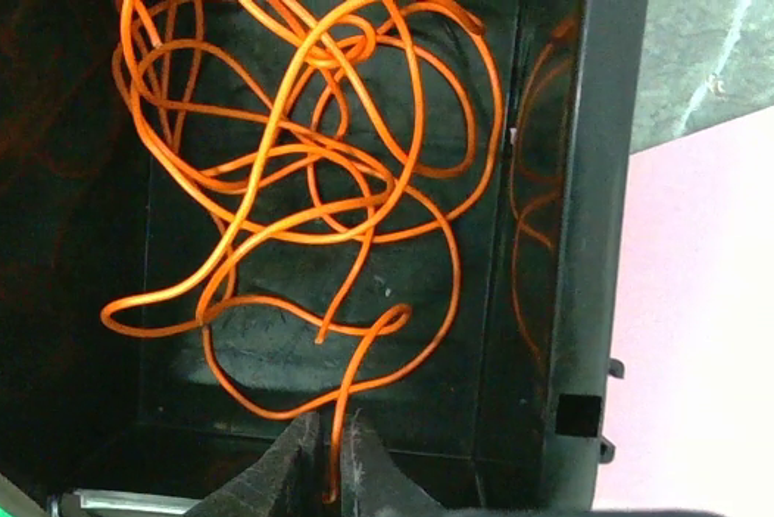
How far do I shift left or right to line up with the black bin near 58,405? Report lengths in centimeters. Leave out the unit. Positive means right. -6.2
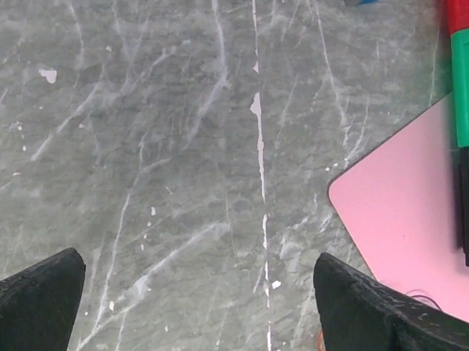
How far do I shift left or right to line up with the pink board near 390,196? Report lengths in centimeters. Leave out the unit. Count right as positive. 18.4
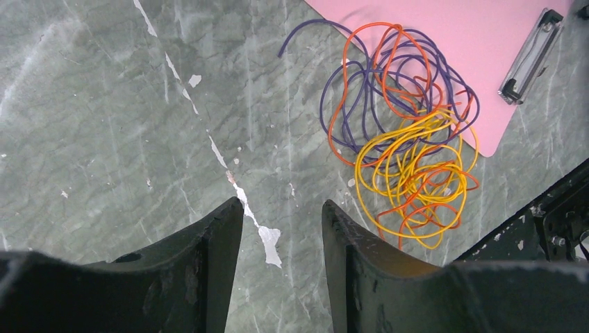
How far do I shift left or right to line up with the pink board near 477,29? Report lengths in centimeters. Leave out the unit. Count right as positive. 17.0
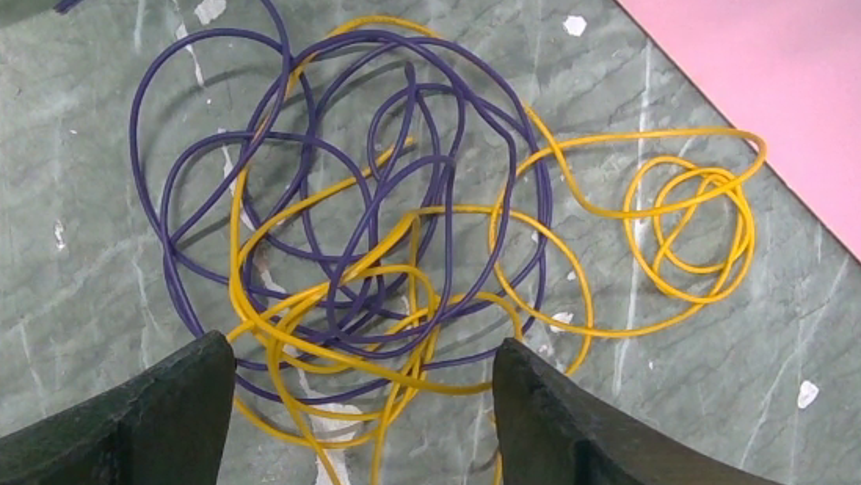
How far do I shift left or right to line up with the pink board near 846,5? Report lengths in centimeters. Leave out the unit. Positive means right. 16.8
